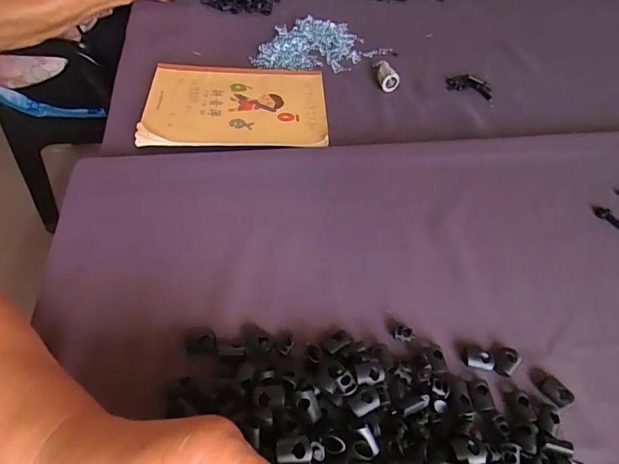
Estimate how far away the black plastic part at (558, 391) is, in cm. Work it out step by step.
Opposite edges: (541, 378), (571, 404)
Real span ≈ 2.8 cm
Apparent span = √((571 - 541)² + (404 - 378)²) = 40 px
Focal length ≈ 390 px
Distance = focal length · real span / apparent span = 390 · 2.8 / 40 = 27.3 cm
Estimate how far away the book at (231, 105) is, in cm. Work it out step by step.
Opposite edges: (143, 110), (326, 110)
Real span ≈ 22.1 cm
Apparent span = 326 - 143 = 183 px
Distance = focal length · real span / apparent span = 390 · 22.1 / 183 = 47.1 cm
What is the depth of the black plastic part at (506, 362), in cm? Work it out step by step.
Opposite edges: (506, 347), (506, 377)
Real span ≈ 2.2 cm
Apparent span = 377 - 347 = 30 px
Distance = focal length · real span / apparent span = 390 · 2.2 / 30 = 28.6 cm
